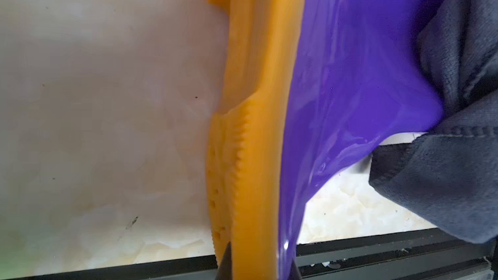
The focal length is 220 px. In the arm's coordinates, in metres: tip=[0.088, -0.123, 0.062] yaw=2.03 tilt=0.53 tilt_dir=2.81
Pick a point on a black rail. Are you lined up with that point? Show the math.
Black rail: at (379, 248)
Going straight down, the gripper lands at: (220, 205)
Gap right in the image ≈ 0.148 m
Gap up in the image ≈ -0.063 m
Image right, in the arm's axes = (cos(yaw), sin(yaw)) = (cos(2.03), sin(2.03)) = (-0.443, 0.896)
Image up, in the arm's axes = (-sin(yaw), cos(yaw)) = (-0.896, -0.443)
Move = gap right · image right + gap up · image up = 0.148 · (-0.443, 0.896) + (-0.063) · (-0.896, -0.443) = (-0.009, 0.161) m
Goal = tip + move = (0.088, -0.123) + (-0.009, 0.161) = (0.079, 0.038) m
Distance to move = √((-0.009)² + 0.161²) = 0.161 m
Lined up (within 0.02 m)? 0.161 ≥ 0.02, so no
